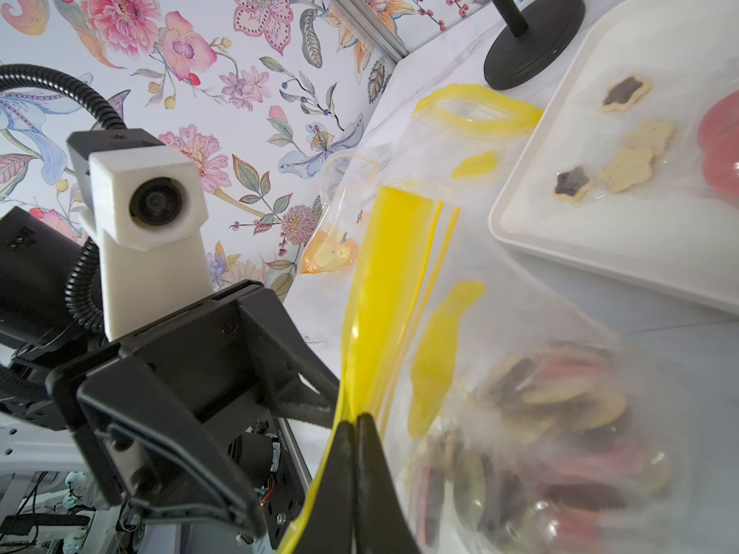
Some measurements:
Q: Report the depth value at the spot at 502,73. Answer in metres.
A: 0.385
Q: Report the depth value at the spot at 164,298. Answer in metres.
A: 0.142
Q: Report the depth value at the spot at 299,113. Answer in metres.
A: 0.674
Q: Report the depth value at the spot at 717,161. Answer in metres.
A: 0.196
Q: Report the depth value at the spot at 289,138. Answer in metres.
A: 0.675
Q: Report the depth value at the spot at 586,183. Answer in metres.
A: 0.260
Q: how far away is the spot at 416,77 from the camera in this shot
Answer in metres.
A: 0.595
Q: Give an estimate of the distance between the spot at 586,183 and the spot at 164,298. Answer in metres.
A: 0.307
